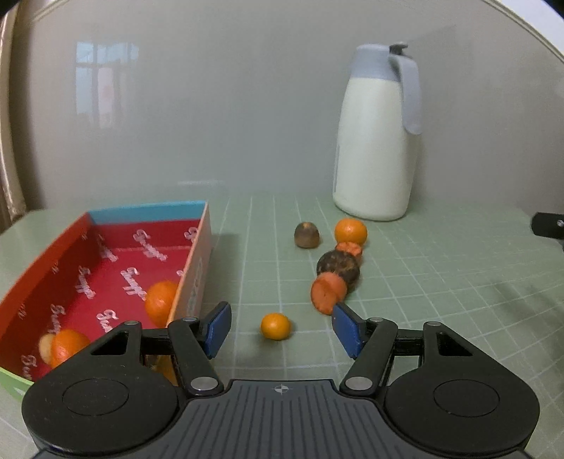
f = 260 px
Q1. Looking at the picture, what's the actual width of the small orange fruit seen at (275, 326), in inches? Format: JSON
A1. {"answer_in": 1.0}

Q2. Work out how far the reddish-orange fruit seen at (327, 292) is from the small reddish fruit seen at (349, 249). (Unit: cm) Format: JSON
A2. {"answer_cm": 7.6}

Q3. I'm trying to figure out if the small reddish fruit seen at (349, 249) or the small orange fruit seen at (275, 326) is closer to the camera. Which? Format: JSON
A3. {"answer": "small orange fruit"}

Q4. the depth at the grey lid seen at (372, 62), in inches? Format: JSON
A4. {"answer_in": 11.3}

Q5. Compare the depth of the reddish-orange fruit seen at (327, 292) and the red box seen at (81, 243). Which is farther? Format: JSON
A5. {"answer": "red box"}

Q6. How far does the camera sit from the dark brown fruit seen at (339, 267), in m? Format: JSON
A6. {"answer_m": 0.245}

